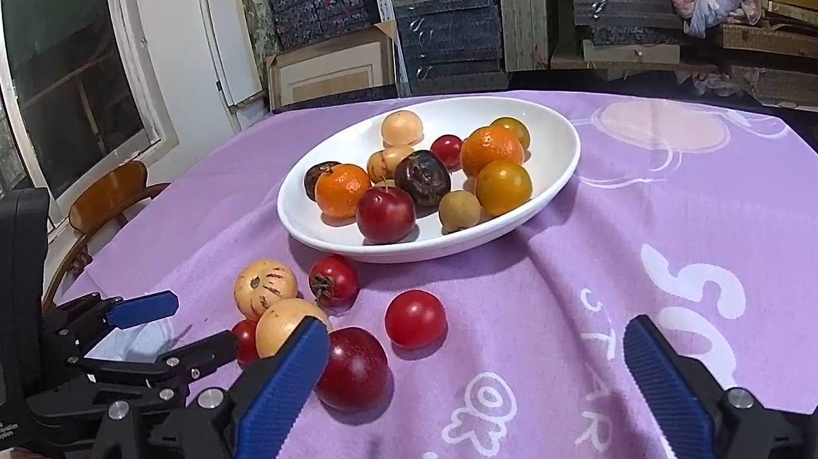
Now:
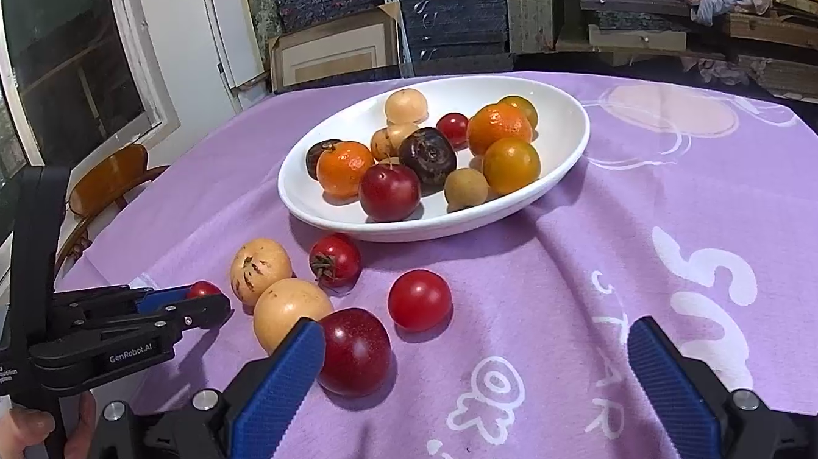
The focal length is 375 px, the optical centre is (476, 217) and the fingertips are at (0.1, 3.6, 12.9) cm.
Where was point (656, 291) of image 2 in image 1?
[644, 307]
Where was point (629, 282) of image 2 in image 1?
[618, 299]
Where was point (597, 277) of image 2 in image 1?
[586, 295]
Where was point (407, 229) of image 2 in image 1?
[403, 251]
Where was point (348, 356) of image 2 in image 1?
[347, 374]
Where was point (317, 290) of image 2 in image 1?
[316, 310]
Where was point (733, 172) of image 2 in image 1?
[723, 187]
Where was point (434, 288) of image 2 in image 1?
[429, 307]
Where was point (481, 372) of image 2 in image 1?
[474, 388]
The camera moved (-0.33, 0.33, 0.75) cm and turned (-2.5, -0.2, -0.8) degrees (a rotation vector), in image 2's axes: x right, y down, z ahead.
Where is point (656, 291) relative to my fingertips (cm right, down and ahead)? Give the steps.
Same point in image 1: (644, 307)
Lens distortion: too large to triangulate
Depth: about 17.5 cm
Right of the camera: about 9.4 cm
Down from the camera: about 3.8 cm
From the fingertips = (right, down, depth) - fingertips = (9.4, 3.8, 17.5) - (0.1, 3.6, 12.9) = (9.3, 0.2, 4.6) cm
If I closed now, would that point be between the fingertips? no
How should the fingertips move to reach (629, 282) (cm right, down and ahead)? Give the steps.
Same point in image 1: (618, 299)
Lens distortion: small
Without the rotation = (618, 299) rotated by (2.5, 0.2, 0.8) degrees = (617, 284)
Shift in x = 617 - 629 = -12 px
Pixels from centre = 617 - 476 = 141 px
Depth = (focal length * move right - pixels from centre * move ahead) / shift = (375 * (-0.33) - 141 * 0.75) / (-12) = (-123.75 - 105.75) / (-12) = -229.5 / (-12) = 19.1 cm
Right of the camera: about 8.4 cm
Down from the camera: about 3.6 cm
From the fingertips = (right, down, depth) - fingertips = (8.4, 3.6, 19.1) - (0.1, 3.6, 12.9) = (8.3, 0.0, 6.2) cm
If I closed now, would that point be between the fingertips? no
